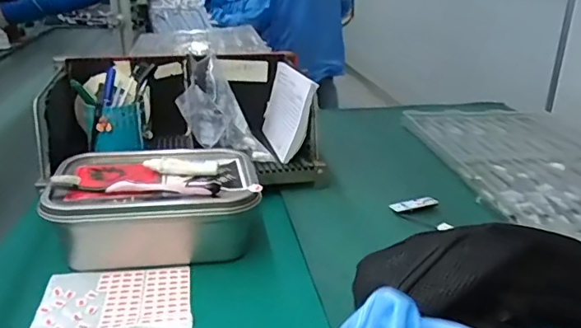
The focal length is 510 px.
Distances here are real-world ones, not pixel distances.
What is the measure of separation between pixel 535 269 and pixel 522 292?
2.4 cm

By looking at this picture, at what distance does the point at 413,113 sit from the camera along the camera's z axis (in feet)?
3.484

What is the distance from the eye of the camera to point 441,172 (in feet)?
2.768

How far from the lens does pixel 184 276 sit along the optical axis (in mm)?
582

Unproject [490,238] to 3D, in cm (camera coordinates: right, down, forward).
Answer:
(18.2, 6.8, 46.5)

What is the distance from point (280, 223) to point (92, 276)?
0.803 feet

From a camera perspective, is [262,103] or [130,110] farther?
[262,103]

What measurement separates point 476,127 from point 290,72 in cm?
40.9

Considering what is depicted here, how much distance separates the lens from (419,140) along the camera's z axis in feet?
3.116

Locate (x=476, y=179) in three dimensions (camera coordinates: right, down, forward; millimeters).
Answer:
(279, 23, 762)

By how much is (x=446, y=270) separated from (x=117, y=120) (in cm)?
50.8

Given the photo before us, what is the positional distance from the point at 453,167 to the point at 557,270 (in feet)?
1.224

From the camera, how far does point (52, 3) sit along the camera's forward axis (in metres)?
1.999

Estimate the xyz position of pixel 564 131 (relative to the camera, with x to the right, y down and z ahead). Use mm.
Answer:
(535, -64, 996)

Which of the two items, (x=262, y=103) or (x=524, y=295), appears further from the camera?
(x=262, y=103)

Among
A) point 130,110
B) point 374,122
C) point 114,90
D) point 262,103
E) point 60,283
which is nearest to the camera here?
point 60,283

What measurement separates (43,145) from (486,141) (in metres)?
0.743

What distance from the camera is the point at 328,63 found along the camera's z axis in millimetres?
2735

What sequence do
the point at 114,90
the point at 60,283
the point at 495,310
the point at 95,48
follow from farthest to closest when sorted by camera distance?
1. the point at 95,48
2. the point at 114,90
3. the point at 60,283
4. the point at 495,310

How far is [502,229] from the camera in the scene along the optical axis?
471mm

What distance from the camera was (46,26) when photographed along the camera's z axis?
96.49 inches

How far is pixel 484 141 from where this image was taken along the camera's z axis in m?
0.936

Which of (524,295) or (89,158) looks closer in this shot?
(524,295)
